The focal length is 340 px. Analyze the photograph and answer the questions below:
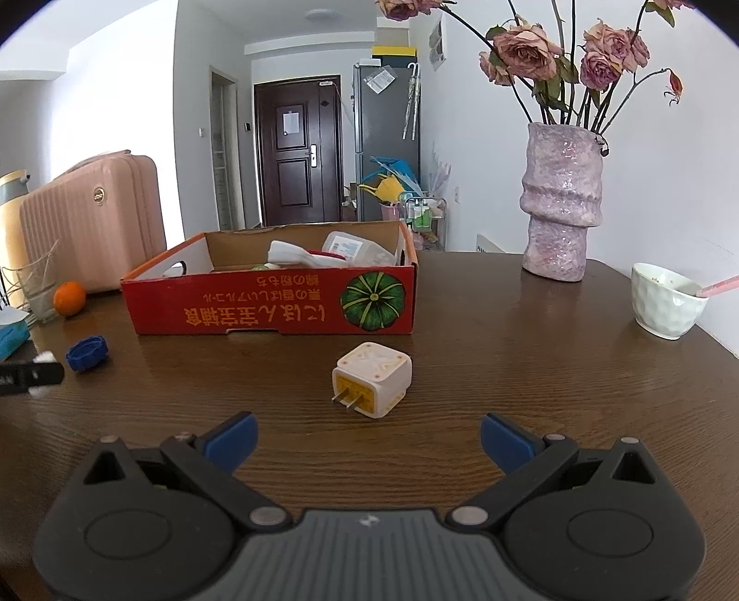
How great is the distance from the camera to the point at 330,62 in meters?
3.385

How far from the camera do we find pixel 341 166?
416.1 cm

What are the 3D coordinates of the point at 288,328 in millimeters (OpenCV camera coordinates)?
(-80, -5, 326)

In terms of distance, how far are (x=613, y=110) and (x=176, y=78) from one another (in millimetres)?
2910

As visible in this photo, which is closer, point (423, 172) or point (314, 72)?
point (423, 172)

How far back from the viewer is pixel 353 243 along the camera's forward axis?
417 mm

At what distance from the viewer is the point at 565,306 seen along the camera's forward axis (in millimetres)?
386

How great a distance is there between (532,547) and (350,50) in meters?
4.919

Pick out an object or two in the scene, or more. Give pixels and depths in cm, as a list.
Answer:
- box [277, 305]: 31.3 cm
- plug adapter [373, 379]: 21.4 cm
- table [508, 352]: 29.8 cm
- vase [561, 204]: 40.4 cm
- bowl [665, 303]: 28.2 cm

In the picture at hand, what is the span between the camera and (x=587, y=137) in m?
0.343

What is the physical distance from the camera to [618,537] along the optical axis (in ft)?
0.135

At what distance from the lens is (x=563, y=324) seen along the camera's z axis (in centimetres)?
34.3

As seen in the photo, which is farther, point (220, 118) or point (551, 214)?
point (220, 118)

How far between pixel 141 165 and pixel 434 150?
2.119 m

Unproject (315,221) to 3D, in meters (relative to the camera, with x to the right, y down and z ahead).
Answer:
(-0.760, -1.552, 4.524)

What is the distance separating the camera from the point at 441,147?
6.297ft

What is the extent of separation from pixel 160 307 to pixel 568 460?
0.370 metres

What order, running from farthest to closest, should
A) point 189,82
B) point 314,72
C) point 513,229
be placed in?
point 314,72 > point 189,82 > point 513,229
